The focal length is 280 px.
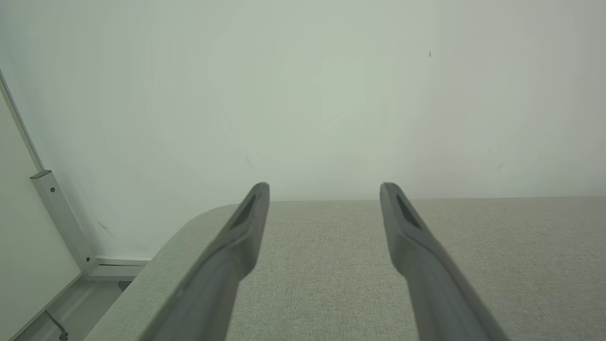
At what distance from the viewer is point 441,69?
1.757 ft

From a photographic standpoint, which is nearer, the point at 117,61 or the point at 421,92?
the point at 421,92

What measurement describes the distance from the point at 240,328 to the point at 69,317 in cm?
72.8

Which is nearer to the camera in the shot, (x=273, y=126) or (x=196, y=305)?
(x=196, y=305)

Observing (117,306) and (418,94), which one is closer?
(117,306)

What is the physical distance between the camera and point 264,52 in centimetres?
56.7

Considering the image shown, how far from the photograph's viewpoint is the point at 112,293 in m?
0.782

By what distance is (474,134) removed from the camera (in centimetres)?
56.9

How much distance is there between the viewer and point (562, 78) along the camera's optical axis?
1.673 feet

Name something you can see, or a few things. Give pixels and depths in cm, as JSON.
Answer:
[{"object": "wall rail", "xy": [63, 222], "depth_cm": 69.8}]

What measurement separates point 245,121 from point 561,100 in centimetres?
66.2

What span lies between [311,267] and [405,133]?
0.382 m

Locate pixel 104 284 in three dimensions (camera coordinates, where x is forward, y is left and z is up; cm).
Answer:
(77.2, 54.7, -31.5)

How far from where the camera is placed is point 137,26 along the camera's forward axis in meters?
0.580

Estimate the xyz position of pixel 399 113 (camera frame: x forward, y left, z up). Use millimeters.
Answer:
(573, -202, 120)

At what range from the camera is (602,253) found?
0.971 ft

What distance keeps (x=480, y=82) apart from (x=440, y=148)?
0.150m

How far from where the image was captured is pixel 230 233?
8.2cm
